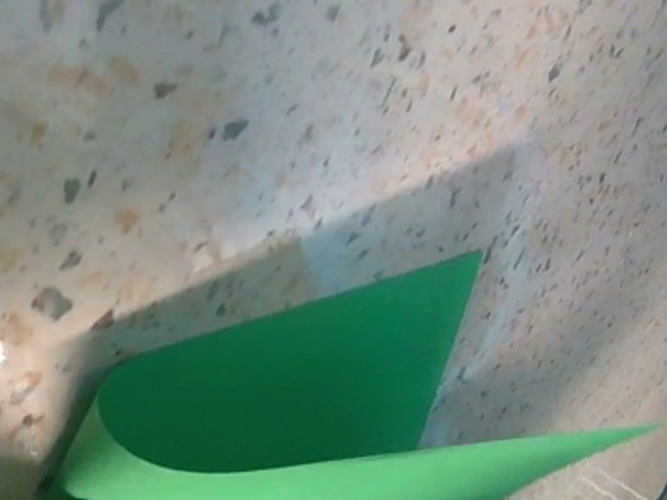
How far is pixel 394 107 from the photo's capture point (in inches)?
4.18

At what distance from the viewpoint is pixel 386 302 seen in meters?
0.126

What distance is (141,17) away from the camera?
6.9 cm

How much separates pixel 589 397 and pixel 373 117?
19.8 centimetres

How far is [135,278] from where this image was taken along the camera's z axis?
8.2cm

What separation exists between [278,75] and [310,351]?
46 millimetres

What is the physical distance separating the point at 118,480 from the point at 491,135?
0.278ft

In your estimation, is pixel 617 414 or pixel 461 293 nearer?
pixel 461 293

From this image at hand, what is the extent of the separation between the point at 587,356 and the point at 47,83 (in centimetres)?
21.3

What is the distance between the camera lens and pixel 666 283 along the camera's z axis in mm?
279

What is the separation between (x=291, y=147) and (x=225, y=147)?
0.037ft

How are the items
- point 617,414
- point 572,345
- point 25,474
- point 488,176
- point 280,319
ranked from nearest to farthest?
point 25,474
point 280,319
point 488,176
point 572,345
point 617,414

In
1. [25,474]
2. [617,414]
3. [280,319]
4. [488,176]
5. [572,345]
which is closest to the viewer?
[25,474]

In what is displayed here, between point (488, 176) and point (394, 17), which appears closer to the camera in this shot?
point (394, 17)

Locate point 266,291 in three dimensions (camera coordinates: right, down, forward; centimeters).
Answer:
(-0.9, 0.6, 10.2)

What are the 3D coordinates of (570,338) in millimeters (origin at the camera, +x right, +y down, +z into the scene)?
(69, 26, 220)

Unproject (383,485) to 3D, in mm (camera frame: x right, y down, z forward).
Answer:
(9, 46, 143)

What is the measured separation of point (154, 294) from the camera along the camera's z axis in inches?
3.36

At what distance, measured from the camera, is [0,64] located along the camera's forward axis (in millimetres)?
60

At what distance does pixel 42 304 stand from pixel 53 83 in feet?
0.076

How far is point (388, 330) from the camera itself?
0.131 metres

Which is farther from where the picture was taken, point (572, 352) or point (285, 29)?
point (572, 352)

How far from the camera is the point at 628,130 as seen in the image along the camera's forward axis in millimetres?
182
